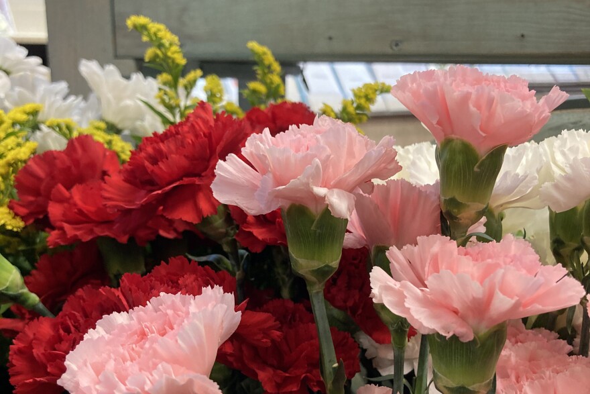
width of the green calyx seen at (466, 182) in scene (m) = 0.017
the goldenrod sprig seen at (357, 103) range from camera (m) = 0.382
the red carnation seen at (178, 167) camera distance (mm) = 272
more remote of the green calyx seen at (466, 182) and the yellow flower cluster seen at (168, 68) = yellow flower cluster
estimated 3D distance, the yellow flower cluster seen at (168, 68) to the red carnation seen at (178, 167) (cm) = 12.9
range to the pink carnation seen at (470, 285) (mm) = 197
